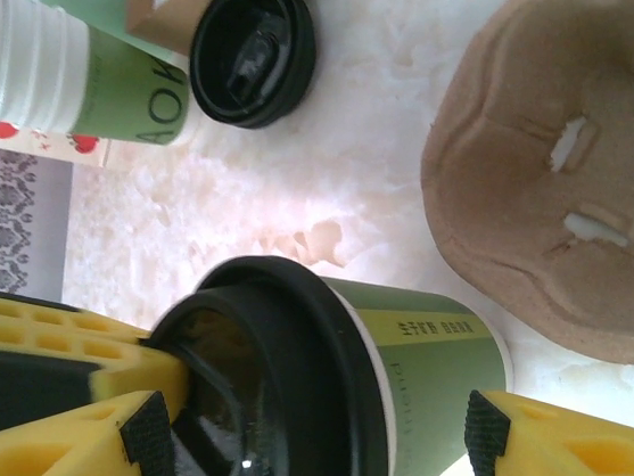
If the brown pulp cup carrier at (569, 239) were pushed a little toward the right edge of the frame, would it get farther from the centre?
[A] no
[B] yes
B
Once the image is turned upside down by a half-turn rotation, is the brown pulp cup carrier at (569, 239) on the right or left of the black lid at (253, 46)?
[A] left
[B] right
A
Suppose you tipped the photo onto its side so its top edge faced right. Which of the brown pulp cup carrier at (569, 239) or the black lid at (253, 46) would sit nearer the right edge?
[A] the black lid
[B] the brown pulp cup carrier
A
